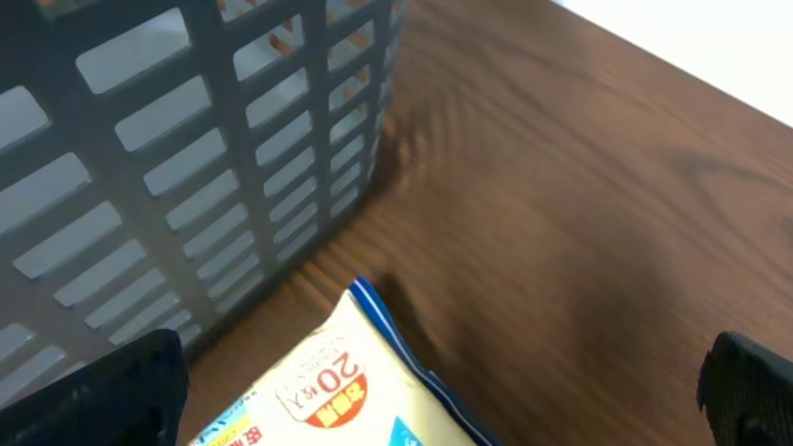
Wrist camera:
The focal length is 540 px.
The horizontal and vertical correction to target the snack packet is 41 millimeters to the left and 127 millimeters down.
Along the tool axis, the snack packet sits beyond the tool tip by 97 millimeters.
